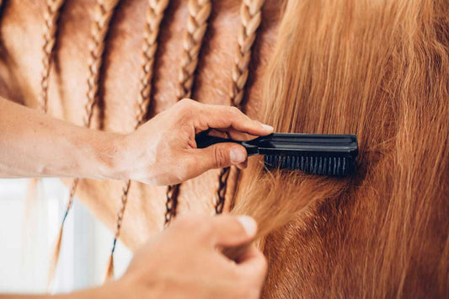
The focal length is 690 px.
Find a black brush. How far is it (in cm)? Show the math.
Position in the image: (298, 151)
Endpoints: (195, 139), (355, 156)
Apparent size = √((355 − 195)² + (156 − 139)²) = 161 px
Actual size ≈ 17.0 cm
Distance from the camera = focal length × actual size / apparent size = 690 × 17.0 / 161 = 72.9 cm
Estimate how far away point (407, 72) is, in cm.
71.2
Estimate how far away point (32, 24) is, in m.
0.879
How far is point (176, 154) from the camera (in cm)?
74.5
